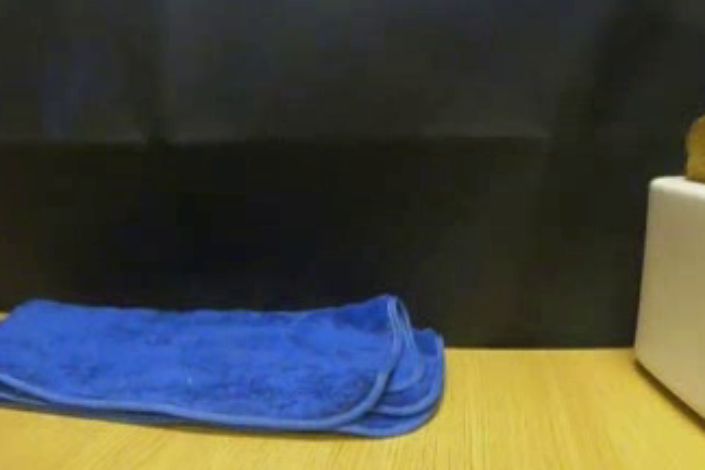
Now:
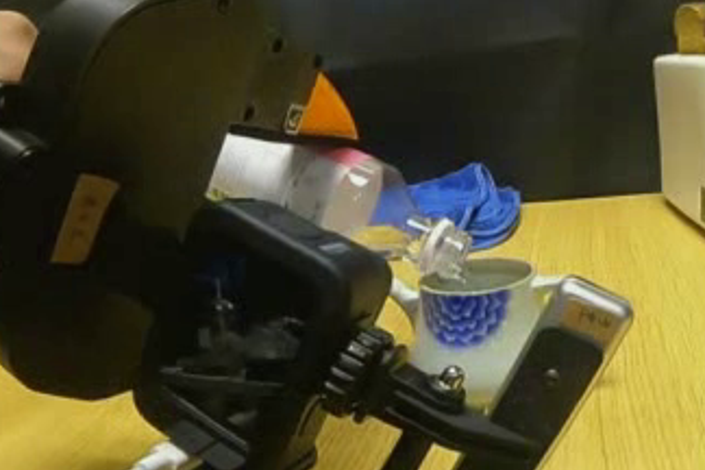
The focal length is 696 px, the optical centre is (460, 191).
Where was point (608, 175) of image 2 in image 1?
[558, 320]
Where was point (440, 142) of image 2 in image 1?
[340, 260]
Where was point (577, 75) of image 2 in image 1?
[540, 189]
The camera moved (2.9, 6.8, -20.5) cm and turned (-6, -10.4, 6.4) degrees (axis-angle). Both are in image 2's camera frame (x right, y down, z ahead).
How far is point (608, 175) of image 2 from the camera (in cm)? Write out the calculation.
Same point in image 1: (558, 320)
Lens distortion: too large to triangulate
Depth ≈ 74.1 cm
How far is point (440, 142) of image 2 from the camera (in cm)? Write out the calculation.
Same point in image 1: (340, 260)
Lens distortion: too large to triangulate
Depth ≈ 75.0 cm
